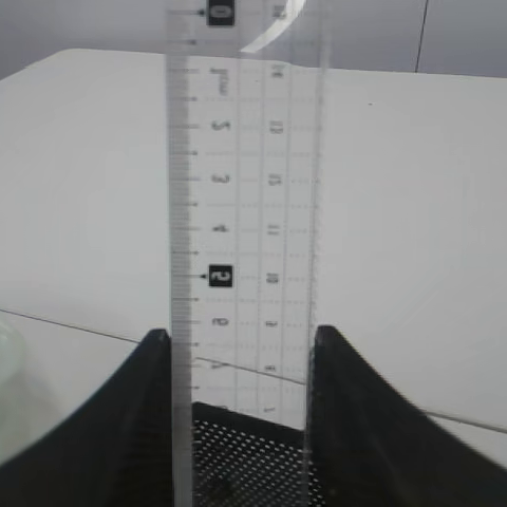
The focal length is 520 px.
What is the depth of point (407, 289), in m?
0.375
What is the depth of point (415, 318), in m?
0.350
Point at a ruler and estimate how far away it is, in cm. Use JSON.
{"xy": [246, 60], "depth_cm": 10.0}
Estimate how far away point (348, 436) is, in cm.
8.5
